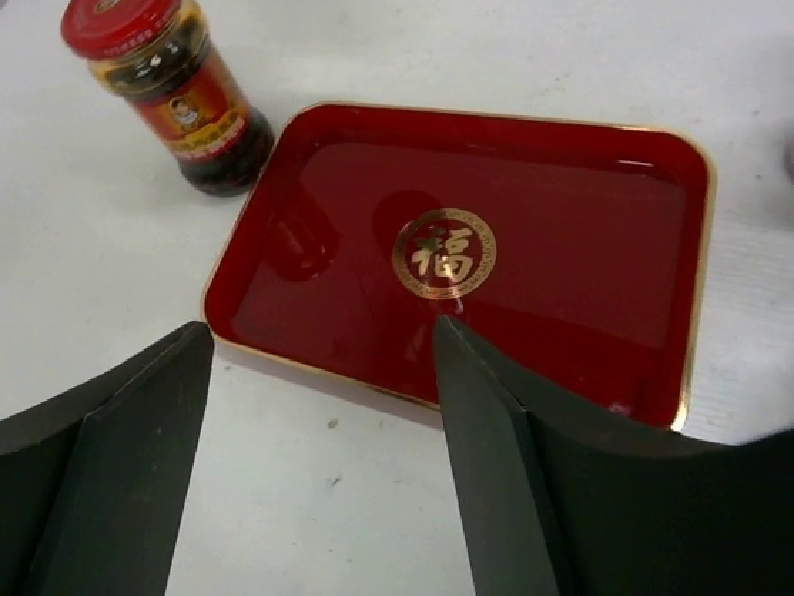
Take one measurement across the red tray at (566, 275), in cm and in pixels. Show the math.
Real size ≈ 23.8 cm
Edge pixels: (231, 236), (696, 283)
Apparent size = √((696 − 231)² + (283 − 236)²) = 467 px
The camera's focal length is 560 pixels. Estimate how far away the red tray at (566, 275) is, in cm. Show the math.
Depth = focal length × real size / apparent size = 560 × 23.8 / 467 = 28.5 cm
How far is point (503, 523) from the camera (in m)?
0.088
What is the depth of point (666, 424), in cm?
22.3
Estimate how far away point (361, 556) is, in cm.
24.9
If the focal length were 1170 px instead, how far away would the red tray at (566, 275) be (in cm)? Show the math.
Depth = focal length × real size / apparent size = 1170 × 23.8 / 467 = 59.6 cm
